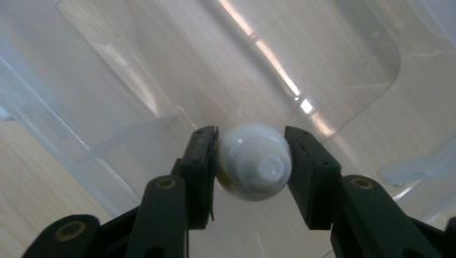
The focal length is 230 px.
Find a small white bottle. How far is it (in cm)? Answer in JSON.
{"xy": [254, 159], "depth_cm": 7.7}
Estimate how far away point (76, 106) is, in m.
0.181
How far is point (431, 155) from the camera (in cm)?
19.0
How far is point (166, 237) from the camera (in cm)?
5.2
